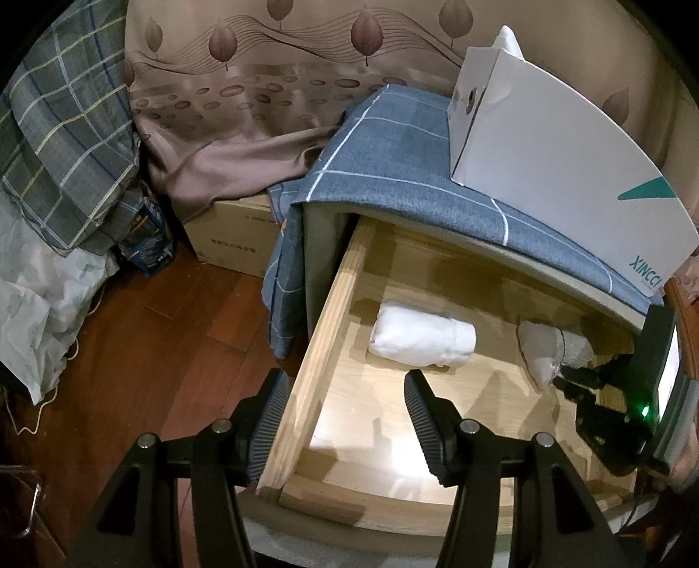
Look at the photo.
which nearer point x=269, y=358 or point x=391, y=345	Point x=391, y=345
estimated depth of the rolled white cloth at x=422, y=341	0.213 meters
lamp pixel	Lamp not visible
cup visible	False
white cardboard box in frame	True
